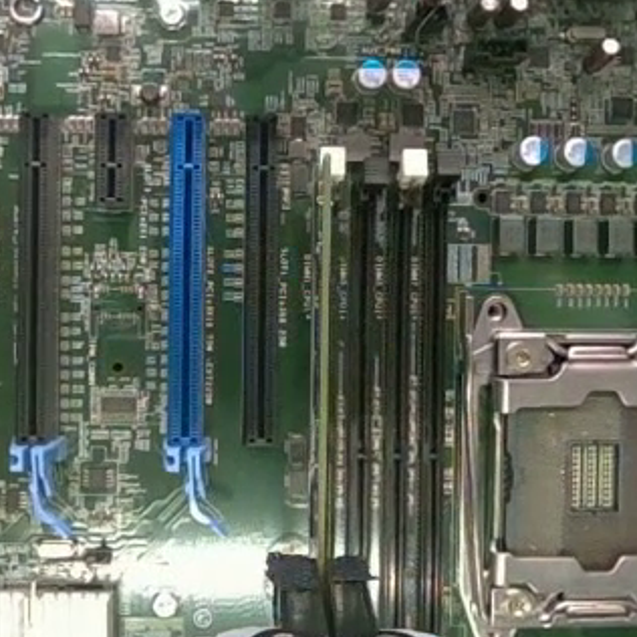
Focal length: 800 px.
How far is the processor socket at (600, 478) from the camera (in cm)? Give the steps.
Physical size: about 8.4 cm
Endpoints: (600, 333), (600, 623)
Apparent size = 623 - 333 = 290 px
Distance from the camera = focal length * physical size / apparent size = 800 * 8.4 / 290 = 23.2 cm
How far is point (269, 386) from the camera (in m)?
0.226
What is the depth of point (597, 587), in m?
0.227
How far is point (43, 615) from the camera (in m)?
0.218
